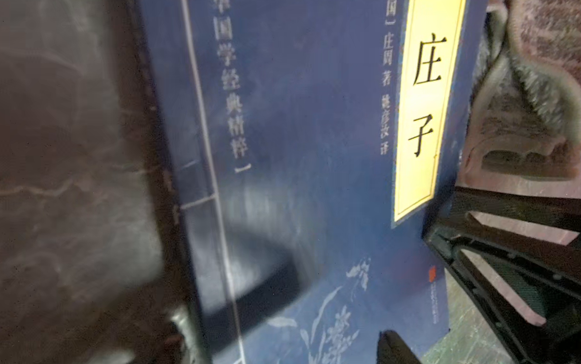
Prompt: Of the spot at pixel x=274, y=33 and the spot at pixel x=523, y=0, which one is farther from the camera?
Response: the spot at pixel x=523, y=0

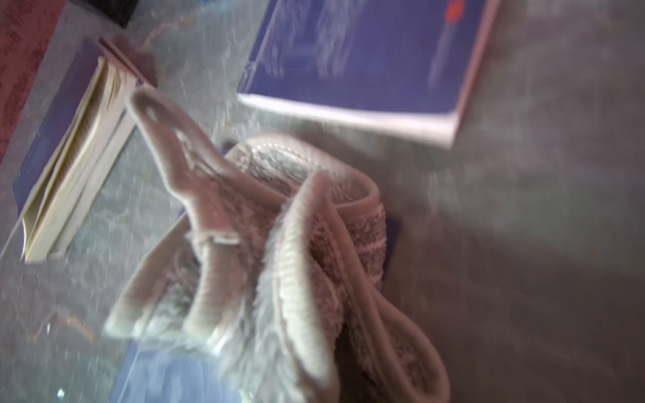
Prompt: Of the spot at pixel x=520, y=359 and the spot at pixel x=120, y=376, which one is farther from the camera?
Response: the spot at pixel x=120, y=376

